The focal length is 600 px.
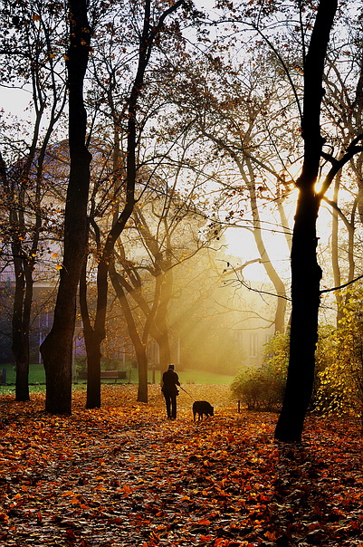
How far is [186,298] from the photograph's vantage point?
4300 centimetres

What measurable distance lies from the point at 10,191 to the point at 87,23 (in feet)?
23.2

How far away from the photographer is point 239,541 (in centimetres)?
562

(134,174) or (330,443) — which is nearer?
(330,443)

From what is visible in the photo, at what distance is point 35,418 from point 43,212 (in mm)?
5552

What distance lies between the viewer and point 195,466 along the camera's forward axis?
908 centimetres

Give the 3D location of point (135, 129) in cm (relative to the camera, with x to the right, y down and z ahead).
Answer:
(-139, -433, 1822)

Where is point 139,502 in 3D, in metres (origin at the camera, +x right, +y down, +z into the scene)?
(-0.49, 2.69, 7.11)

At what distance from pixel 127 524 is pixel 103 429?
23.6ft

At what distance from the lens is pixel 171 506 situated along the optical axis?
22.6ft

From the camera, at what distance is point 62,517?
639cm

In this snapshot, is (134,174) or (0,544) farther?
(134,174)

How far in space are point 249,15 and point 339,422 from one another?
35.6 ft

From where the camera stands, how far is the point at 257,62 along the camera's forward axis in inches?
918

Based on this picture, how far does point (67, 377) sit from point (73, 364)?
31826 millimetres

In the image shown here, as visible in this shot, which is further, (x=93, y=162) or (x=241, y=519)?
(x=93, y=162)

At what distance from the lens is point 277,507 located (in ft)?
21.9

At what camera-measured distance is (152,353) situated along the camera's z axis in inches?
1917

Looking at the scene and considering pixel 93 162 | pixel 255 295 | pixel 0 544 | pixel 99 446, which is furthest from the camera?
pixel 255 295

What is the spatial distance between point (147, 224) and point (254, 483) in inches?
790

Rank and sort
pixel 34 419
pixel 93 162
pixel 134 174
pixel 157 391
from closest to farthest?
pixel 34 419, pixel 134 174, pixel 93 162, pixel 157 391

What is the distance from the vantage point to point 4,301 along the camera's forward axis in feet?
163

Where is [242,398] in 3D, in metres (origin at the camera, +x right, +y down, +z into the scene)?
(2.17, 4.50, 21.62)
